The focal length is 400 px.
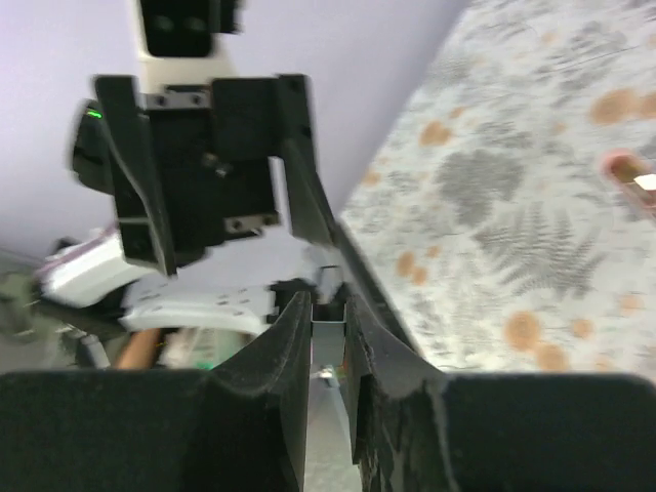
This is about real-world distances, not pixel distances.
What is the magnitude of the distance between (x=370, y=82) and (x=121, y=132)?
629 millimetres

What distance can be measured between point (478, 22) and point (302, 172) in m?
0.58

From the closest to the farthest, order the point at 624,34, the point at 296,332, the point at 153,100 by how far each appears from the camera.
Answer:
the point at 296,332 → the point at 153,100 → the point at 624,34

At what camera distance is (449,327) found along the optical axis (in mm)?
476

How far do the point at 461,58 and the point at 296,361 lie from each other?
0.68 m

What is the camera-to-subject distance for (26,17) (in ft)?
1.87

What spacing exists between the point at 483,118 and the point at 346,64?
29.5 cm

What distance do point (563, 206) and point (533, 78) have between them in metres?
0.19

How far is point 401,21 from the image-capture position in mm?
702

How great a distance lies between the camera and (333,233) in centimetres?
18.7

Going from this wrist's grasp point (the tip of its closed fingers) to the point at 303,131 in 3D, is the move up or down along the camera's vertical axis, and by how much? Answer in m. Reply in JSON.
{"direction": "up", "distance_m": 0.088}

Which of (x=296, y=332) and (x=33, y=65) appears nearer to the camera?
(x=296, y=332)

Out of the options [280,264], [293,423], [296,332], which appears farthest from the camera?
[280,264]

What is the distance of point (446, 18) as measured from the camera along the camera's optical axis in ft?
2.35

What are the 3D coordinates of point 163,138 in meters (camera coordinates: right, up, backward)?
(-0.099, 0.066, -0.235)

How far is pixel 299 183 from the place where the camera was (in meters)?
0.21

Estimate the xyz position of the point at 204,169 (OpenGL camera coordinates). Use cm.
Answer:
(-7.8, 4.9, -24.4)

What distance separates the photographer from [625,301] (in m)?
0.33

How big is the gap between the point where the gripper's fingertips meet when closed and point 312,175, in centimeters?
8.4

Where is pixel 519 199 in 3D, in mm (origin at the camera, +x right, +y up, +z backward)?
(212, 58, -451)

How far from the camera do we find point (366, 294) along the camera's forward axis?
0.65m

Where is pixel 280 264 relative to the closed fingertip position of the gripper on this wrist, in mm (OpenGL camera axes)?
(-116, -14, -769)

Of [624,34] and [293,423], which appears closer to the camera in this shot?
[293,423]

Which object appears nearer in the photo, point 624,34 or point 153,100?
point 153,100

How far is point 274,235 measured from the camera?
0.88 metres

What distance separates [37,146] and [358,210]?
0.56m

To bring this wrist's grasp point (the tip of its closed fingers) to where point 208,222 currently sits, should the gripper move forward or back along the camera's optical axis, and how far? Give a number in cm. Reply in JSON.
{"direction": "forward", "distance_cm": 9.8}
